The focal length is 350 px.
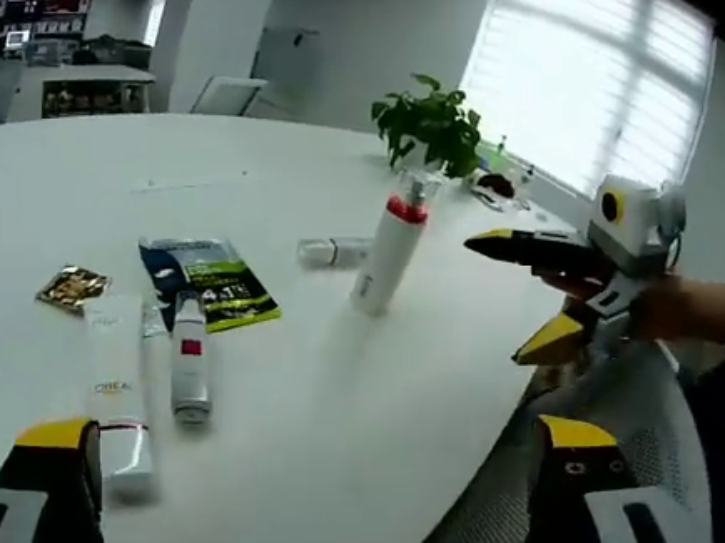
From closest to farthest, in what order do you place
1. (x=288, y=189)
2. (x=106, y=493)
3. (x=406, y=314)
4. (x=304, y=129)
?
(x=106, y=493) < (x=406, y=314) < (x=288, y=189) < (x=304, y=129)

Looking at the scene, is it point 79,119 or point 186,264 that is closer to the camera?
point 186,264

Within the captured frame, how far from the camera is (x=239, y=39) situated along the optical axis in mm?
2405

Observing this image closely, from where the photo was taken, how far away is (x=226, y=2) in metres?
2.08

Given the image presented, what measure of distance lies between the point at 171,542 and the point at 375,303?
316 millimetres

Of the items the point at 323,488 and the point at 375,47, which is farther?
the point at 375,47

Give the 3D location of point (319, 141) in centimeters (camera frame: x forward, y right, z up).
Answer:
(115.5, -14.0, 44.9)

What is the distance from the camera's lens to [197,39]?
2121 millimetres

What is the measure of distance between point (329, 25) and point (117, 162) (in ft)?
10.26

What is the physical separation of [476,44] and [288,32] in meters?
2.04

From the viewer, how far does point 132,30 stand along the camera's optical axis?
14.667 feet

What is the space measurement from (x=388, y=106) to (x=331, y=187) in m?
0.51

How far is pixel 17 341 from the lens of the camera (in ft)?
0.60

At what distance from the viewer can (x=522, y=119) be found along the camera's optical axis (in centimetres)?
218.1

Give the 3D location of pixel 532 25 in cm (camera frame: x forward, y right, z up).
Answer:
(190.1, 131.4, 175.4)

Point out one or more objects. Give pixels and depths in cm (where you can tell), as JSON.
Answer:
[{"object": "small clear-capped bottle", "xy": [333, 253]}, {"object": "potted plant", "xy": [430, 127], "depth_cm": 97.3}, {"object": "small gold packet", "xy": [72, 288], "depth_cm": 25.8}, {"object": "white tube", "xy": [117, 391], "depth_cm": 18.0}, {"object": "white table", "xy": [326, 482], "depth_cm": 21.8}]

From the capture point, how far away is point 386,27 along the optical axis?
2502 mm

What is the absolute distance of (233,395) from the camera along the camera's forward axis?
0.25 m
